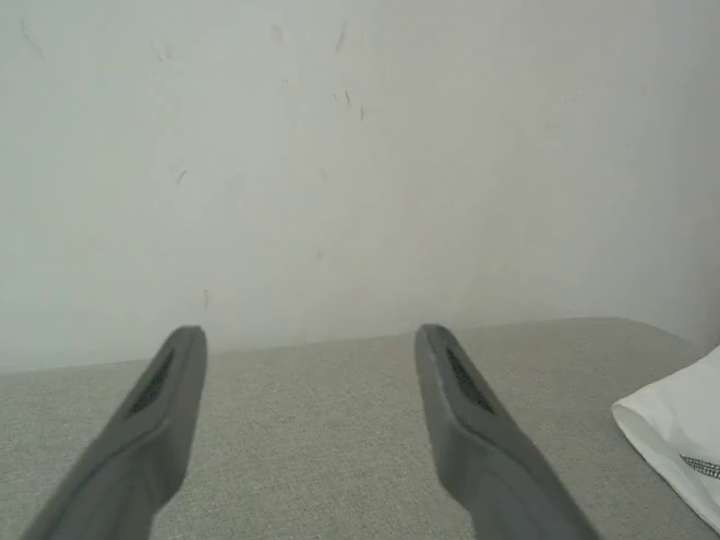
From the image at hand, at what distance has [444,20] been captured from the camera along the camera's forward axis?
545mm

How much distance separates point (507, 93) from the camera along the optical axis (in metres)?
0.61

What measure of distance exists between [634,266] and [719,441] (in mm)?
560

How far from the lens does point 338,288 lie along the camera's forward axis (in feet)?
2.04

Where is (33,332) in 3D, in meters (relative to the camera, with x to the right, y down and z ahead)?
(-0.304, 0.058, 0.484)

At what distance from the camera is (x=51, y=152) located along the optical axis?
43.1cm

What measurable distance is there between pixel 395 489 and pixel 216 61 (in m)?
0.37

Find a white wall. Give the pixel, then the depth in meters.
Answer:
[180, 105], 0.462 meters

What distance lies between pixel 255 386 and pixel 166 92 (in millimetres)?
263

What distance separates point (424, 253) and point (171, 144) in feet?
1.05

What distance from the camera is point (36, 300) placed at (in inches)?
18.65

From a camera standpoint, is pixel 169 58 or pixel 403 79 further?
pixel 403 79

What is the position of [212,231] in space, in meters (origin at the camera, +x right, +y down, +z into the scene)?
(-0.146, -0.037, 0.523)

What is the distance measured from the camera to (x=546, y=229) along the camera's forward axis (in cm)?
73.5

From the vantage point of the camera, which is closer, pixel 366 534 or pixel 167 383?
pixel 167 383

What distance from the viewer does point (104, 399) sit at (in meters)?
0.35

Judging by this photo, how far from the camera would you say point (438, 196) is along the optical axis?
632 millimetres
